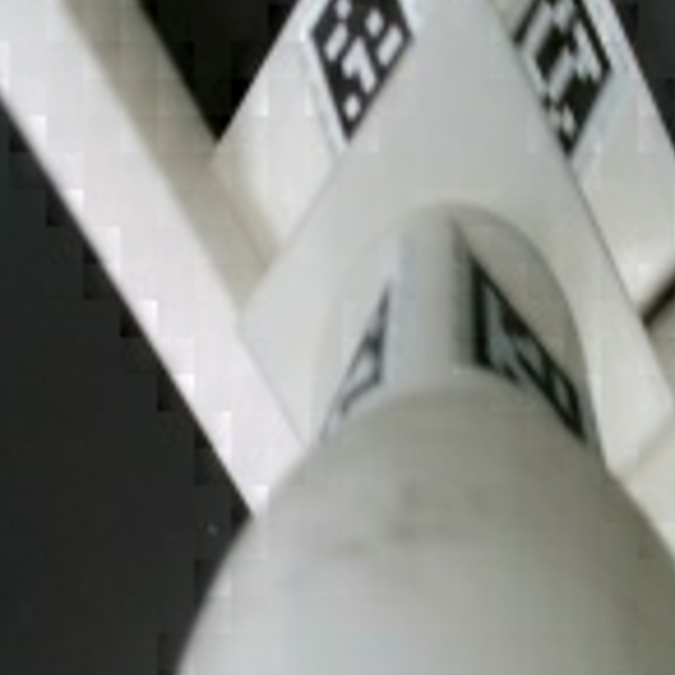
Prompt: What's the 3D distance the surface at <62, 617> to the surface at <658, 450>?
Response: Around 0.180 meters

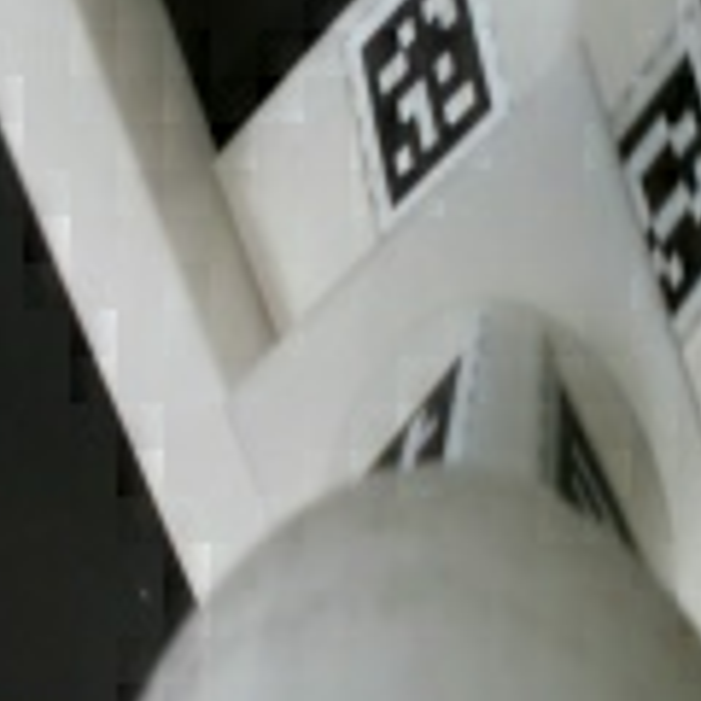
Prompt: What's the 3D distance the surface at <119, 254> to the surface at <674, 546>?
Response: Around 0.098 meters

